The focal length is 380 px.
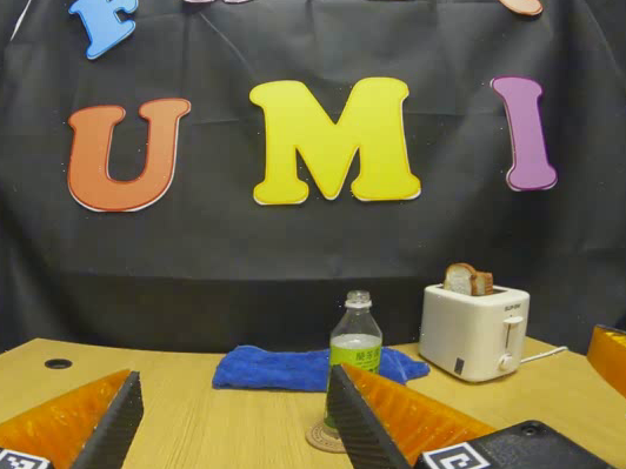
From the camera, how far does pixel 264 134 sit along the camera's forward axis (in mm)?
746

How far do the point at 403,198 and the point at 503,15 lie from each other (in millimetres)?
643

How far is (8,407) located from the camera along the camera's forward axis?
33.7 cm

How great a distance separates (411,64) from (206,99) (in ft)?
1.558

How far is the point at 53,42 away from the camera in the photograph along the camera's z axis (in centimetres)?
74.7

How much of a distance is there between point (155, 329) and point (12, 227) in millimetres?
475

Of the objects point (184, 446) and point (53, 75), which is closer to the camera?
point (184, 446)

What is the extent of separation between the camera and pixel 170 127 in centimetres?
75.0

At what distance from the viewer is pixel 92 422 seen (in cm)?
9.1

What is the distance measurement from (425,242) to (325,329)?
27.8cm

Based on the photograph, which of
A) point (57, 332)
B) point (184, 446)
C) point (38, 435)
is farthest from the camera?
point (57, 332)

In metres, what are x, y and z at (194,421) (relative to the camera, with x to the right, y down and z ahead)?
(-0.139, 0.282, 0.419)

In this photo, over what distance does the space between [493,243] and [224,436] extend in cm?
65.6

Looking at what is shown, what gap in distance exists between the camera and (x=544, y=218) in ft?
2.447

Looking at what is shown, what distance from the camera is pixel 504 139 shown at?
0.733 meters

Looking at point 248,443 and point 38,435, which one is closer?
point 38,435

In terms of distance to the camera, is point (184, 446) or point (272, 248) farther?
point (272, 248)

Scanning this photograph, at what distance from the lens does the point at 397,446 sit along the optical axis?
9.2 centimetres

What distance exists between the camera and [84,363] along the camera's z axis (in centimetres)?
56.7

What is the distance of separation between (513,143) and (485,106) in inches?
4.41

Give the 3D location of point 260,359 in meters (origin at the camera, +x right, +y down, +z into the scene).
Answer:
(-0.084, 0.250, 0.627)

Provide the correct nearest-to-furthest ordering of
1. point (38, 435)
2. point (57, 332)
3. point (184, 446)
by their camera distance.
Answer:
point (38, 435), point (184, 446), point (57, 332)

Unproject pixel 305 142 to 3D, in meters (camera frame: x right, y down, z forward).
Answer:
(-0.011, -0.211, 0.746)
